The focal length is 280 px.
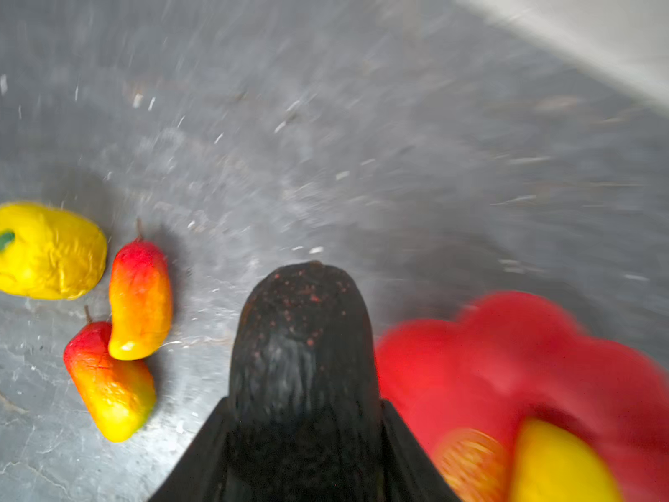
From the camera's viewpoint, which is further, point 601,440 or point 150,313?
point 601,440

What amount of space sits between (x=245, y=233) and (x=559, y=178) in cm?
29.1

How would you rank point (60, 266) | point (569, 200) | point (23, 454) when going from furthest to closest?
point (569, 200) > point (23, 454) > point (60, 266)

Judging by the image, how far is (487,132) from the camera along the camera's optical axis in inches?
10.97

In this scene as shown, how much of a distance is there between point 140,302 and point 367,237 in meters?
0.182

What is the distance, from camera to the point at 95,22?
25.1 centimetres

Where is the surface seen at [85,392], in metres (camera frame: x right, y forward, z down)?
(-0.174, 0.181, 0.092)

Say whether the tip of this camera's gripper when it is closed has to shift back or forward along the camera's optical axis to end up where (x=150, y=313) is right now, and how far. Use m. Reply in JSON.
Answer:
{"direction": "forward", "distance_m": 0.096}

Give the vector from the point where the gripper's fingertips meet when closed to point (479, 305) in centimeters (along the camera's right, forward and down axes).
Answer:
(10.7, 10.8, -1.5)

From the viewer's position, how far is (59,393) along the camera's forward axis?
20.5 centimetres

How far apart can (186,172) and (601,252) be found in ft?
1.229

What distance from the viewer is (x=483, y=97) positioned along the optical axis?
0.285 m

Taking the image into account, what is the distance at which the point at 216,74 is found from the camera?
0.842 feet

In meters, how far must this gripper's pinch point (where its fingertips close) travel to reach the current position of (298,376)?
0.037

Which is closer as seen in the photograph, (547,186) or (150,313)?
(150,313)

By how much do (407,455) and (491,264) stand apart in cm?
22.9

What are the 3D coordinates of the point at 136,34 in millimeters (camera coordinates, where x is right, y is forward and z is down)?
(-192, 253, -197)

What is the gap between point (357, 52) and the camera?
0.905ft

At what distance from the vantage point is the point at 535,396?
236 millimetres

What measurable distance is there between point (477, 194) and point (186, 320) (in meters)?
0.274

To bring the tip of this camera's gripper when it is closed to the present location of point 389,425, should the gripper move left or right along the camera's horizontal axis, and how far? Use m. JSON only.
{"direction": "right", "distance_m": 0.024}

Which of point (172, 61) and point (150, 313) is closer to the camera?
point (150, 313)

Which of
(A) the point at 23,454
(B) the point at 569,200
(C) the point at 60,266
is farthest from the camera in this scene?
(B) the point at 569,200

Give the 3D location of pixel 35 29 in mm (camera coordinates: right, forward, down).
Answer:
(-289, 243, -201)

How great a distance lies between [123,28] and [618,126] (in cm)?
48.6

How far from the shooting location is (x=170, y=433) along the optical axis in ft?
0.685

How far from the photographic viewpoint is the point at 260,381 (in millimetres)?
66
